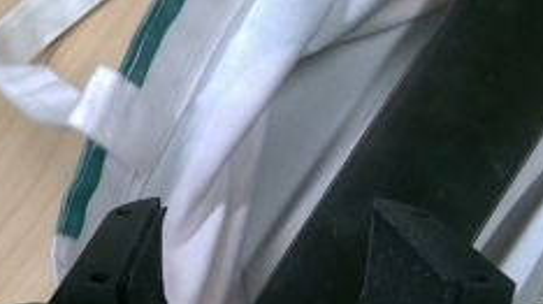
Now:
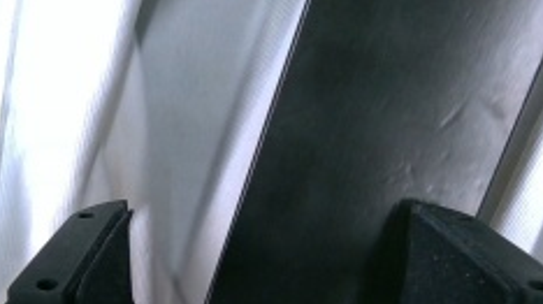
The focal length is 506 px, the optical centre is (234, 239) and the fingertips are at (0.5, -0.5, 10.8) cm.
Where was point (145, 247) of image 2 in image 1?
[239, 230]
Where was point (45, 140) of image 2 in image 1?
[204, 133]
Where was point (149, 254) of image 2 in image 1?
[240, 236]
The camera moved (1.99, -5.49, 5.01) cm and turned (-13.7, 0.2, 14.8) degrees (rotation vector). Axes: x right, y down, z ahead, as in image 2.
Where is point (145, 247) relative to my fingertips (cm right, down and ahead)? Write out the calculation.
Match in image 1: (239, 230)
Lens distortion: small
Corrected for the turn = (239, 230) rotated by (13.7, -0.2, -14.8) degrees = (219, 107)
Disparity in y = 107 - 247 = -140 px
Pixels from centre = 107 - 239 = -132 px
Depth = (focal length · move down - pixels from centre · move ahead) / disparity = (506 · (-5.49) - (-132) · 5.01) / (-140) = (-2777.94 - (-661.32)) / (-140) = -2116.62 / (-140) = 15.1 cm
Right of the camera = (x - centre x) · depth / focal length = (145 - 234) · 15.1 / 506 = -2.7 cm
Down from the camera = (y - centre y) · depth / focal length = (247 - 239) · 15.1 / 506 = 0.2 cm
From the fingertips = (right, down, depth) - fingertips = (-2.7, 0.2, 15.1) - (0.5, -0.5, 10.8) = (-3.2, 0.7, 4.3) cm
Is that point where the fingertips would close? no
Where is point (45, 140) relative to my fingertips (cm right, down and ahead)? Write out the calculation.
Match in image 1: (204, 133)
Lens distortion: small
Corrected for the turn = (204, 133) rotated by (13.7, -0.2, -14.8) degrees = (155, 12)
Disparity in y = 12 - 140 = -128 px
Pixels from centre = 12 - 239 = -227 px
Depth = (focal length · move down - pixels from centre · move ahead) / disparity = (506 · (-5.49) - (-227) · 5.01) / (-128) = (-2777.94 - (-1137.27)) / (-128) = -1640.67 / (-128) = 12.8 cm
Right of the camera = (x - centre x) · depth / focal length = (45 - 234) · 12.8 / 506 = -4.8 cm
Down from the camera = (y - centre y) · depth / focal length = (140 - 239) · 12.8 / 506 = -2.5 cm
From the fingertips = (right, down, depth) - fingertips = (-4.8, -2.5, 12.8) - (0.5, -0.5, 10.8) = (-5.3, -2.0, 2.0) cm
Is that point where the fingertips would close? no
